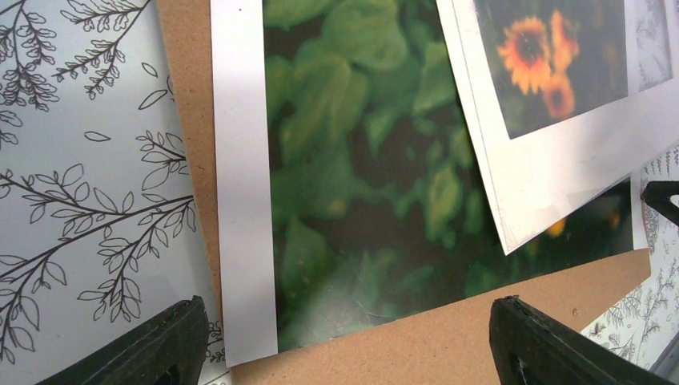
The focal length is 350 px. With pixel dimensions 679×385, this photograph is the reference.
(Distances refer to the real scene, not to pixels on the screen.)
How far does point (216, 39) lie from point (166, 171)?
42 millimetres

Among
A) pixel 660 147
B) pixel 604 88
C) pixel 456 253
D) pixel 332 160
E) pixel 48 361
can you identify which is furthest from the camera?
pixel 660 147

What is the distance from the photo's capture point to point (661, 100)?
0.930ft

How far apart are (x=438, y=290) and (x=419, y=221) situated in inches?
1.24

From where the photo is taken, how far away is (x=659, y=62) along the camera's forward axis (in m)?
0.285

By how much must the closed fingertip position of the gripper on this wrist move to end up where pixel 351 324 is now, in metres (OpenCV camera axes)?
(0.002, 0.014, 0.030)

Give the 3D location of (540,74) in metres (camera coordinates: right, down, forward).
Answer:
(0.111, -0.065, 0.192)

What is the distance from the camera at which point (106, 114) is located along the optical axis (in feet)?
0.306

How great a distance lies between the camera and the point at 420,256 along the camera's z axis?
0.143 m

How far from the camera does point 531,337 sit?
7.3 centimetres

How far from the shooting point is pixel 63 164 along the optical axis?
0.290ft

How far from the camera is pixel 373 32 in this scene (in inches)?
5.25

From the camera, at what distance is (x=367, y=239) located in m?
0.130

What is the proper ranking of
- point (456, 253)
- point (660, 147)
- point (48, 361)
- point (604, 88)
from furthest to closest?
point (660, 147) → point (604, 88) → point (456, 253) → point (48, 361)

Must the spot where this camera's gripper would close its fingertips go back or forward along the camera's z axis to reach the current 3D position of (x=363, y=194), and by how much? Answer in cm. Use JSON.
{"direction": "forward", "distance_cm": 3.4}

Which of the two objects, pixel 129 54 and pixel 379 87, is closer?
pixel 129 54

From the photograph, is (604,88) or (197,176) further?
(604,88)

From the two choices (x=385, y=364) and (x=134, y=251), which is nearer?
(x=134, y=251)

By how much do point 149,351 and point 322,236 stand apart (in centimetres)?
6.3

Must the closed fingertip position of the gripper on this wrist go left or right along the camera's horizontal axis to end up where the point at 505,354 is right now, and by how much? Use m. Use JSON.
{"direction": "right", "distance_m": 0.039}

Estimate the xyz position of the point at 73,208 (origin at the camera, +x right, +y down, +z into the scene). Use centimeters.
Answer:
(-7.0, 0.5, 8.9)

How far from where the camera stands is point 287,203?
4.48 inches

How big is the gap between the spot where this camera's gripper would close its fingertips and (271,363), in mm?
36

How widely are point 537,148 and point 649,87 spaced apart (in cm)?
17.3

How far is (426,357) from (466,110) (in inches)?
4.32

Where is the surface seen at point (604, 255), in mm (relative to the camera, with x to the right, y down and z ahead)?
(173, 42, 225)

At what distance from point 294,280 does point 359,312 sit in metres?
0.030
